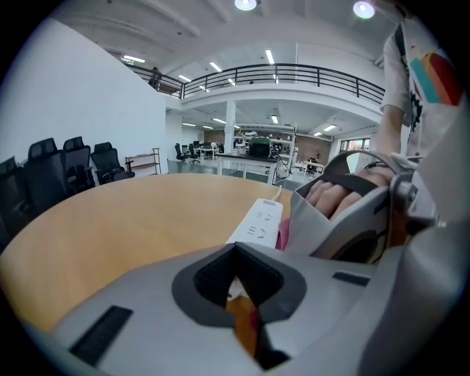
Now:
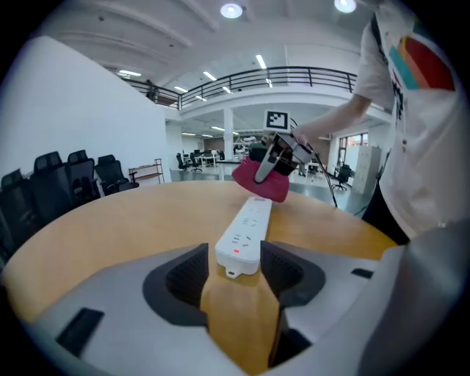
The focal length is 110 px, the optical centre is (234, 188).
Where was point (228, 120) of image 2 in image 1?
[230, 113]
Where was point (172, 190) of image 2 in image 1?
[164, 182]
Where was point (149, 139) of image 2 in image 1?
[148, 128]
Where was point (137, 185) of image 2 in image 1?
[133, 174]
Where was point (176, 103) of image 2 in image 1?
[179, 92]
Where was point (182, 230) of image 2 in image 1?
[167, 230]
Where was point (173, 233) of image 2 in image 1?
[157, 232]
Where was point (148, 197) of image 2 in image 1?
[138, 189]
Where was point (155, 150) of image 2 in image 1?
[153, 139]
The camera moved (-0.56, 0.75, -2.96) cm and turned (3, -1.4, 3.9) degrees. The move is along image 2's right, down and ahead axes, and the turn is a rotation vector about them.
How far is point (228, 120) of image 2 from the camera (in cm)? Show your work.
In image 1: (230, 113)
Lens distortion: too large to triangulate
Depth ≈ 370.4 cm
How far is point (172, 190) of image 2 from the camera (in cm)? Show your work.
In image 1: (164, 182)
Lens distortion: too large to triangulate
Depth ≈ 42.1 cm
